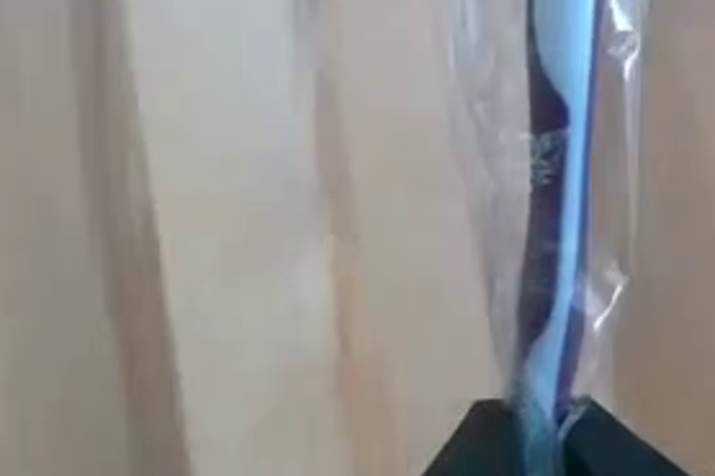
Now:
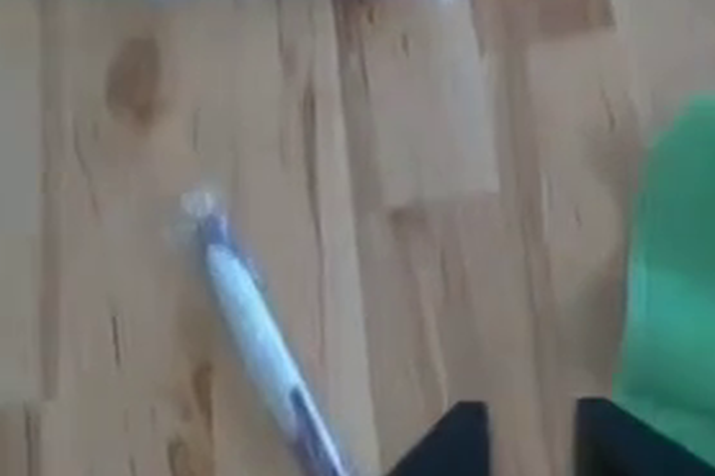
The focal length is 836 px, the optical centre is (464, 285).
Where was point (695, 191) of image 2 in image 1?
out of view
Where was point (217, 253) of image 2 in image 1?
out of view
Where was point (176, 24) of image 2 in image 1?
out of view
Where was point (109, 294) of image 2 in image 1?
out of view
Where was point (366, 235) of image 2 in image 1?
out of view
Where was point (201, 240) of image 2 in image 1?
out of view
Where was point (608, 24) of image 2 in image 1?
out of view
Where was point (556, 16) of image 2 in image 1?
out of view
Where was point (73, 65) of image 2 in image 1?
out of view
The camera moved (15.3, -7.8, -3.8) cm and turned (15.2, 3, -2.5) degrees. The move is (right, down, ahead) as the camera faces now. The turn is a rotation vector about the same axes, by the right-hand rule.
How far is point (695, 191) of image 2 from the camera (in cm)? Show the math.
Same point in image 1: out of view, so can't triangulate
Depth ≈ 22.6 cm
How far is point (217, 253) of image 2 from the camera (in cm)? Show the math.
Same point in image 1: out of view, so can't triangulate
Depth ≈ 23.3 cm
